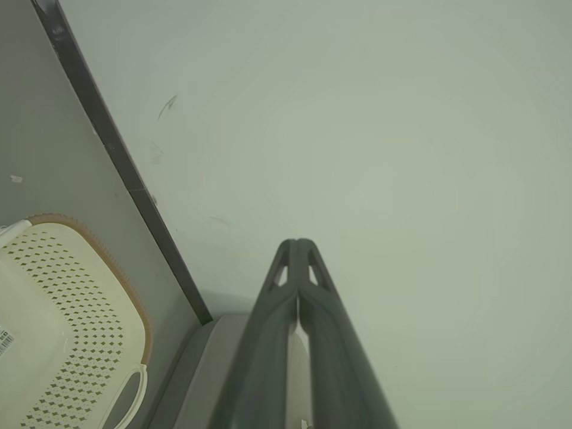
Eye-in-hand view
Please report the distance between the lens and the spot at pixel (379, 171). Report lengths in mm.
About 409 mm from the camera.
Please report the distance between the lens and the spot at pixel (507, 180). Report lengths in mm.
About 380 mm from the camera.
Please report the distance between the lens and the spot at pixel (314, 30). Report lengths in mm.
About 343 mm from the camera.
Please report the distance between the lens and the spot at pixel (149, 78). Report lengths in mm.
About 413 mm from the camera.
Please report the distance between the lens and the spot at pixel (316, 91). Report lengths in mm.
About 377 mm from the camera.
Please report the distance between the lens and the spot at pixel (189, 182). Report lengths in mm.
About 488 mm from the camera.
